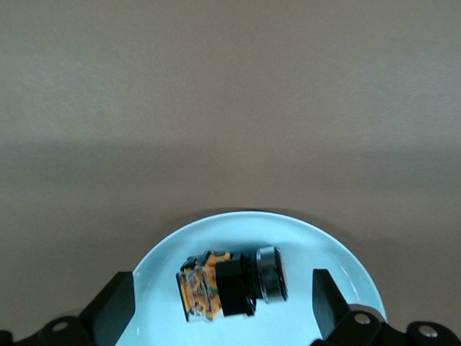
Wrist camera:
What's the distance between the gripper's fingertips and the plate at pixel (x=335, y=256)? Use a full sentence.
Measured at the fingertips, my distance to the plate at pixel (x=335, y=256) is 8.4cm.
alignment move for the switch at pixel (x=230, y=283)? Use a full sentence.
Pointing the fingers straight at the switch at pixel (x=230, y=283) calls for a shift of 0.2cm right and 1.4cm down.
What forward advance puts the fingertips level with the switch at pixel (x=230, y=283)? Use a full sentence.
The approach-axis offset between the TCP and the switch at pixel (x=230, y=283) is 2.0cm.
